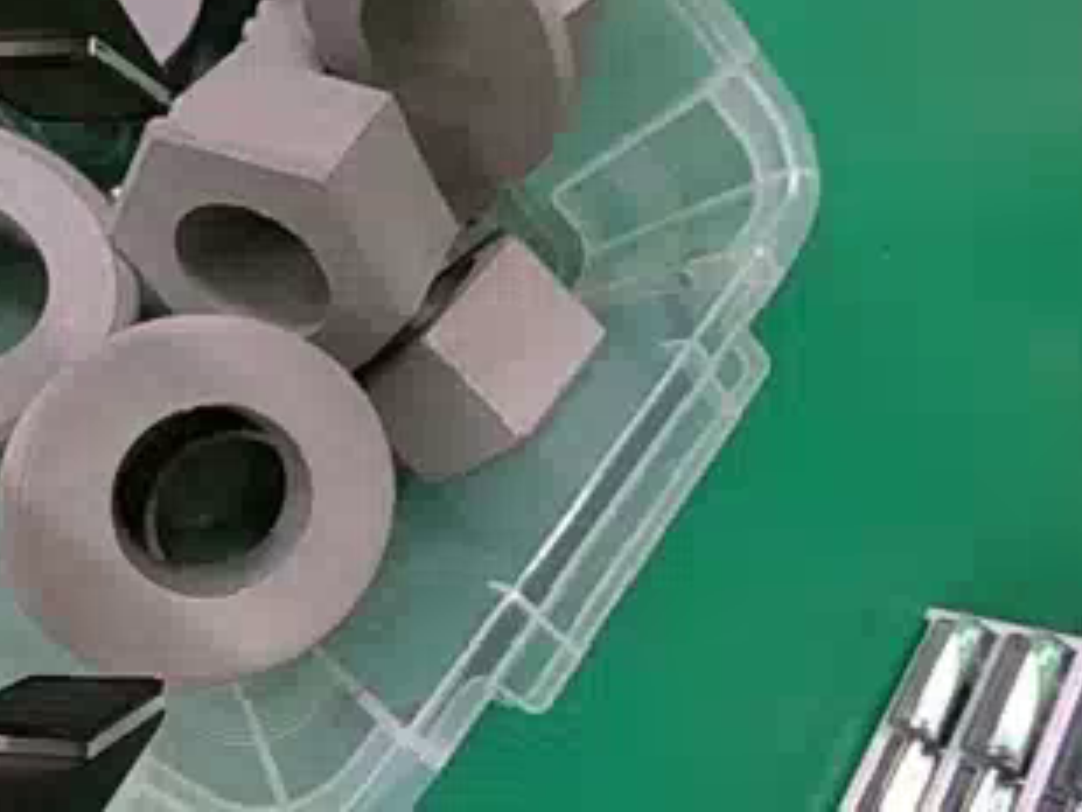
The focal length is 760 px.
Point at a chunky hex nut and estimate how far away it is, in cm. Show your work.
Pixel: (467, 386)
Opposite edges: (431, 323), (538, 424)
Size in pixels = sqrt((538 - 431)^2 + (424 - 323)^2) = 147 px
True size: about 4.9 cm
Depth = focal length * true size / size in pixels = 760 * 4.9 / 147 = 25.3 cm
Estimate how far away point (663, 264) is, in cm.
29.2
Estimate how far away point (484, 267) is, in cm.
25.4
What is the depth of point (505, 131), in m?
0.239
